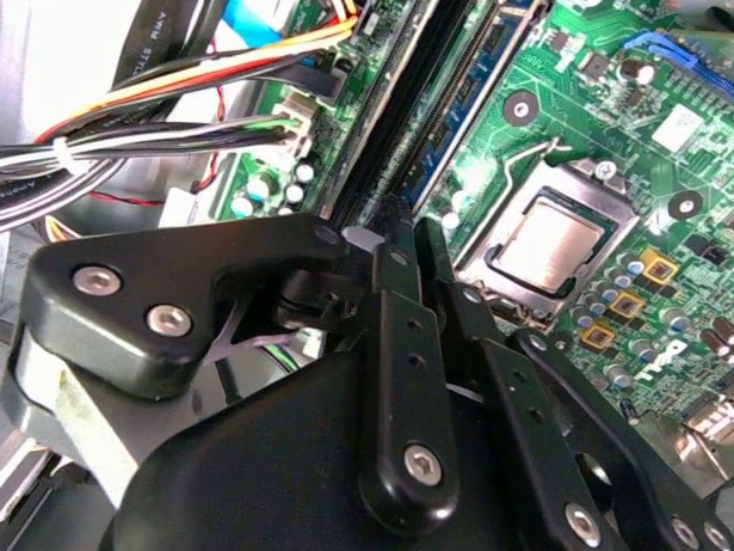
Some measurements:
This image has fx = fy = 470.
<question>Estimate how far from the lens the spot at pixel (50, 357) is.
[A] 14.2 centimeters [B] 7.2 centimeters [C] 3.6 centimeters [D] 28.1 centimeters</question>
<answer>[B]</answer>
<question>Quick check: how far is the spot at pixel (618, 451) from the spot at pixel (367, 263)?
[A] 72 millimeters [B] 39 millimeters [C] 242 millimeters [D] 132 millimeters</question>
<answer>[A]</answer>
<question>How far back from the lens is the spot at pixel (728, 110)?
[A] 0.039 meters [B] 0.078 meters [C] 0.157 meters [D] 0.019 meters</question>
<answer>[C]</answer>
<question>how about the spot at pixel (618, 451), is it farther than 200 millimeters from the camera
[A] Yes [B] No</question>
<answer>[B]</answer>
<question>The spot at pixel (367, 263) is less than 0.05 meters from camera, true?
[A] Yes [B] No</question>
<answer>[B]</answer>
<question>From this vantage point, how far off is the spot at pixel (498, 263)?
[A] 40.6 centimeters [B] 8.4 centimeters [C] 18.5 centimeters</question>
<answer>[C]</answer>
